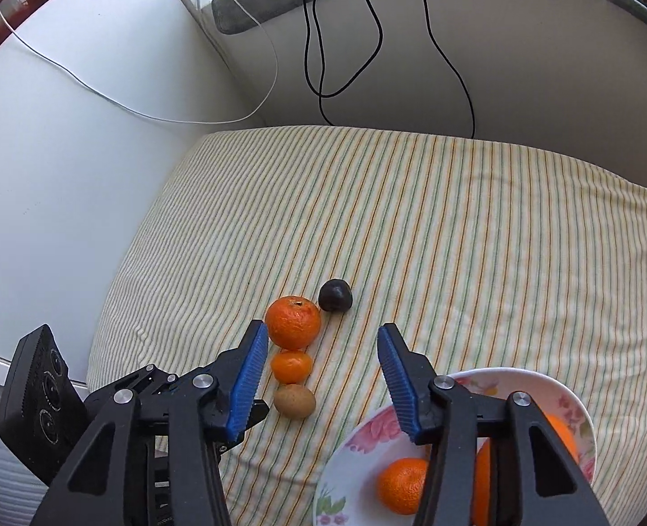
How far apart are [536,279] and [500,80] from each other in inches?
10.87

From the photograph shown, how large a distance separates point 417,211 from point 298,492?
23.8 centimetres

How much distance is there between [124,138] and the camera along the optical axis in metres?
0.299

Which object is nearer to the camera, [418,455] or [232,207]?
[418,455]

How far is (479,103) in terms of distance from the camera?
0.985ft

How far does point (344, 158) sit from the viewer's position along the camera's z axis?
0.263m

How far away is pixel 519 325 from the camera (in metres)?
0.154

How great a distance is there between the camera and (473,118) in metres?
0.328

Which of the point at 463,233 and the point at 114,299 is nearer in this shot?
the point at 463,233

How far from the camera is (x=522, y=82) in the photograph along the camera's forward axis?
230 mm

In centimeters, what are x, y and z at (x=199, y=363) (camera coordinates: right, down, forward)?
(-11.2, 9.1, 22.2)

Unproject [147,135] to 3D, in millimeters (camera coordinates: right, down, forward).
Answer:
(-272, -198, 332)

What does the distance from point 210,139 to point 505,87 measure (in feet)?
1.450

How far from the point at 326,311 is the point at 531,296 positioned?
157 mm

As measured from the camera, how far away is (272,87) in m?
0.406

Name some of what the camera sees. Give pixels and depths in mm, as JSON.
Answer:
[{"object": "dark plum", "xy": [335, 295], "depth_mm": 191}, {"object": "brown kiwi", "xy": [294, 401], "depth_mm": 164}, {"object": "small mandarin", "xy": [290, 365], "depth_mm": 178}, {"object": "floral plate", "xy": [354, 482], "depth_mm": 127}]

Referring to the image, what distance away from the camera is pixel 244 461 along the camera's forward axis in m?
0.169

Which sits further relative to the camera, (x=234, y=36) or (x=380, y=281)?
(x=234, y=36)
